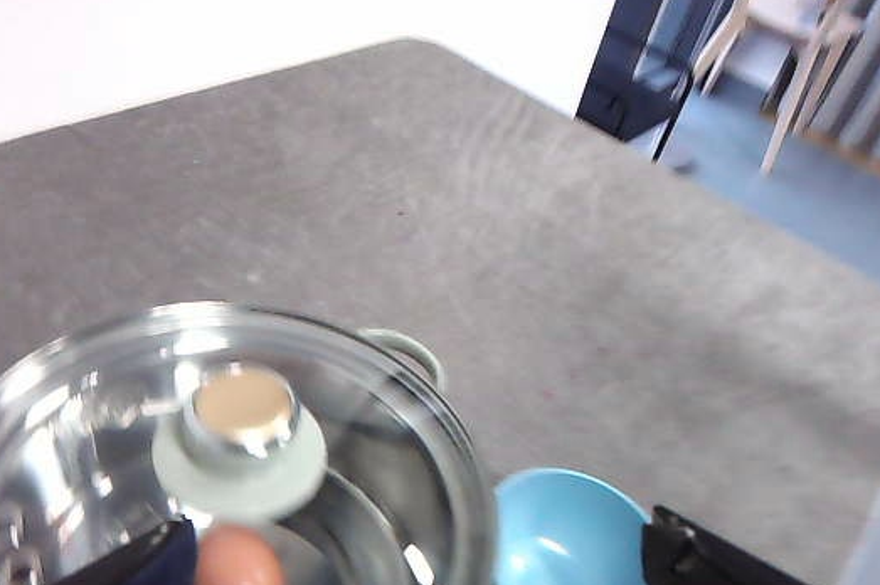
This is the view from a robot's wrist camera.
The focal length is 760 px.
the lid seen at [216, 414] separation from fingertips ... 19 centimetres
